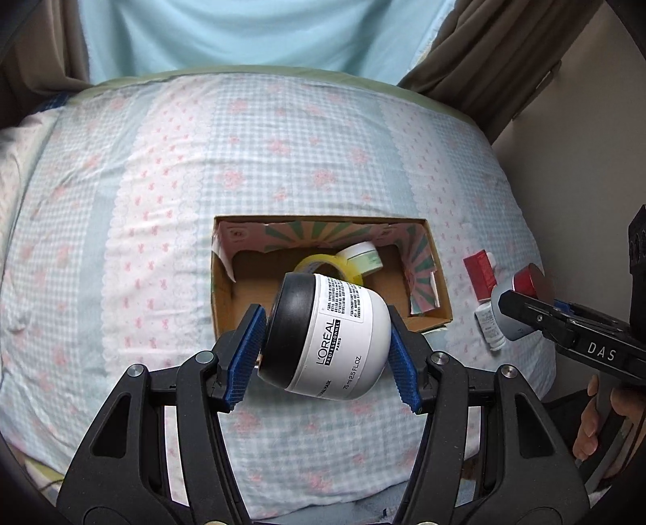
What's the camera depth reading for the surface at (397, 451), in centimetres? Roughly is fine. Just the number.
31
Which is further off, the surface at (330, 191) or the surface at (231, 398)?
surface at (330, 191)
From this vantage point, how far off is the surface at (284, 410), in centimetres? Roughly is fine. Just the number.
30
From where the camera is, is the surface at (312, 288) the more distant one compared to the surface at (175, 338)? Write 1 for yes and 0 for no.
0
